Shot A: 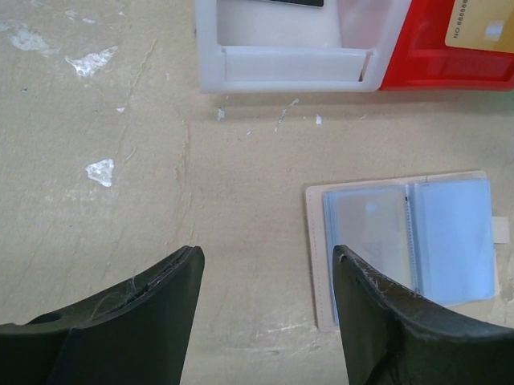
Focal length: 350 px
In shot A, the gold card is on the right.
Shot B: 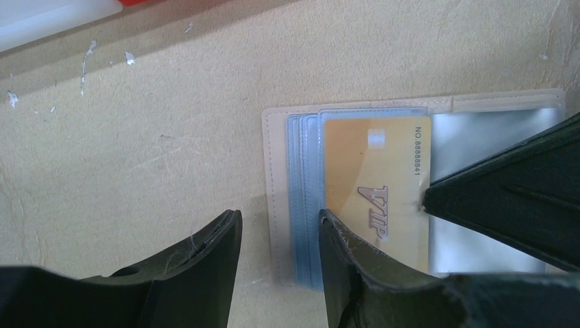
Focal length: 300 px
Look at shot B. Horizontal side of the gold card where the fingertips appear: left
